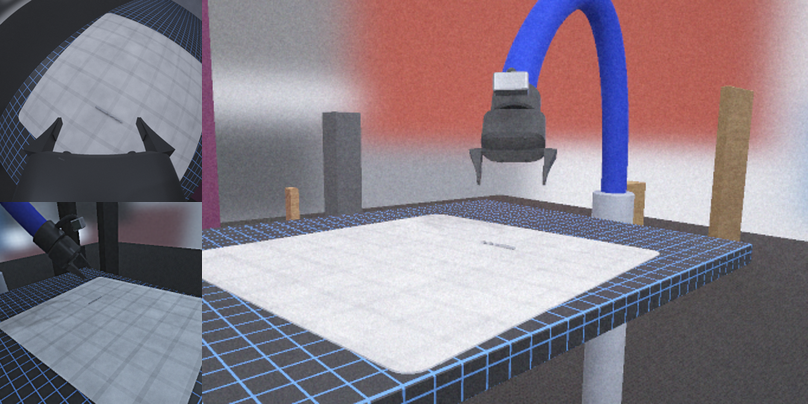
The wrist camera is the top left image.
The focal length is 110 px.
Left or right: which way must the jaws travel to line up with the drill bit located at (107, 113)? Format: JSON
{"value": "right"}

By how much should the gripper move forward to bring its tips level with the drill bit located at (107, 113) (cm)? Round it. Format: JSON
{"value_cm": 7}

